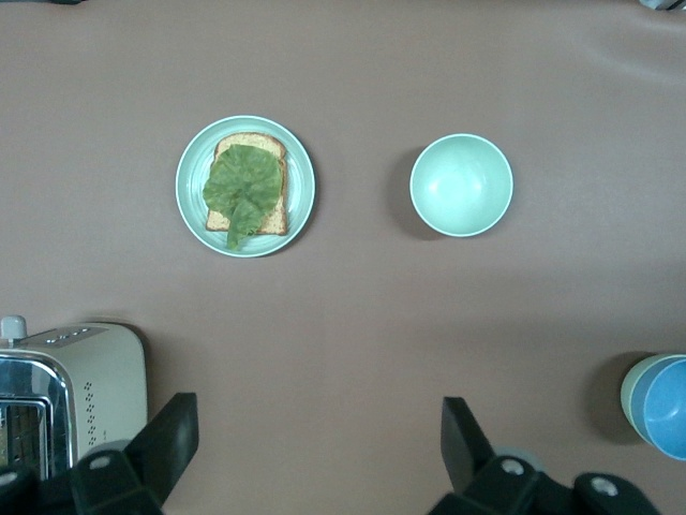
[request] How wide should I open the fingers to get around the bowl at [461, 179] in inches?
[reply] 5.3 inches
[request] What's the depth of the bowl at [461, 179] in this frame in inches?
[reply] 23.2 inches
